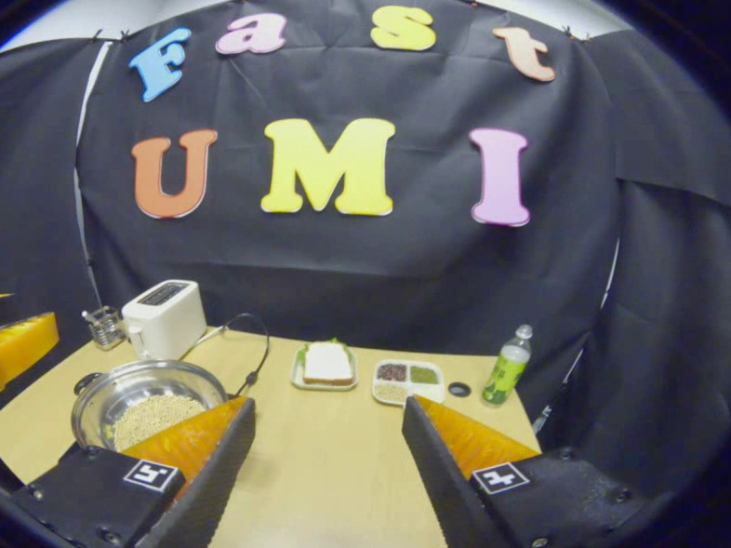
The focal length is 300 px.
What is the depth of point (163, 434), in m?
0.10
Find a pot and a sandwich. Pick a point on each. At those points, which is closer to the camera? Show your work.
Pot: pixel (148, 402), depth ≈ 38.5 cm
Sandwich: pixel (326, 365), depth ≈ 63.8 cm
Depths: 38.5 < 63.8
Closer: pot
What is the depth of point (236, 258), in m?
0.85
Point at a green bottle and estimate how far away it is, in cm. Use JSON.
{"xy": [506, 378], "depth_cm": 48.7}
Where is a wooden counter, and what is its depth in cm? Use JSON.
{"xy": [337, 466], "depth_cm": 41.5}
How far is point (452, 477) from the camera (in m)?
0.07
